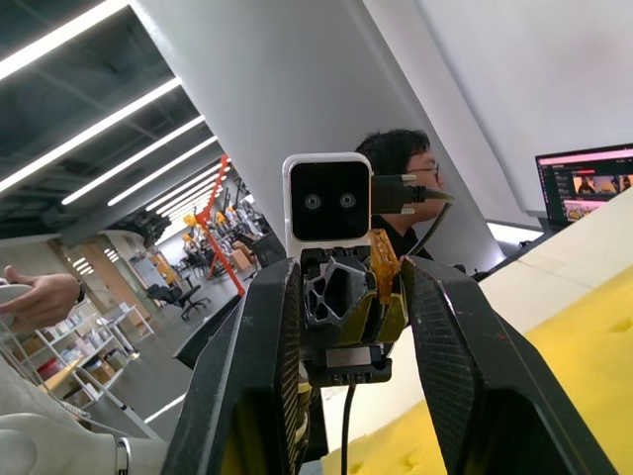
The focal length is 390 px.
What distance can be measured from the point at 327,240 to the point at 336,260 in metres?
0.09

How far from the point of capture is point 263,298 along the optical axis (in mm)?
73

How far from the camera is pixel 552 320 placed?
469 mm

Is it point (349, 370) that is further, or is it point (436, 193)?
point (436, 193)

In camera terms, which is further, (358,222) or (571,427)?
(358,222)

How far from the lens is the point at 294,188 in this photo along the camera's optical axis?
198mm

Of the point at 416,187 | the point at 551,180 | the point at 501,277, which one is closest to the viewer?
the point at 416,187

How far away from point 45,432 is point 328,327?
0.28 m

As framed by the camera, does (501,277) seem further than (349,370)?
Yes

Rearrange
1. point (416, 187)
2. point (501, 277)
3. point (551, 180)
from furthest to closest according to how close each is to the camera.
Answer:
point (551, 180)
point (501, 277)
point (416, 187)

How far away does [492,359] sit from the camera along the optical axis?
0.06 metres

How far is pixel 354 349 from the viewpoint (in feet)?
0.52

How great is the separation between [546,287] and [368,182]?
1.639ft

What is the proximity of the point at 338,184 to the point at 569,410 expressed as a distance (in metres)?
0.15

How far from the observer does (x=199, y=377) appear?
61 millimetres

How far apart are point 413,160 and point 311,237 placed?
714 millimetres

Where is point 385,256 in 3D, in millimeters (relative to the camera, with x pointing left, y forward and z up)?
(-18, 102, -6)

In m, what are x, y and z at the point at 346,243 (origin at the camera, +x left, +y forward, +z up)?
(-0.016, 0.206, -0.005)

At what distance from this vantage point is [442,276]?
0.265 ft

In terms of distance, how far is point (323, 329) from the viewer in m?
0.12

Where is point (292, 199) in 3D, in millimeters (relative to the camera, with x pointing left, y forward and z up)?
(12, 199, 18)

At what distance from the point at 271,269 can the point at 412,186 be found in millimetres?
154

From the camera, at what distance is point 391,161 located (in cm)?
85.8
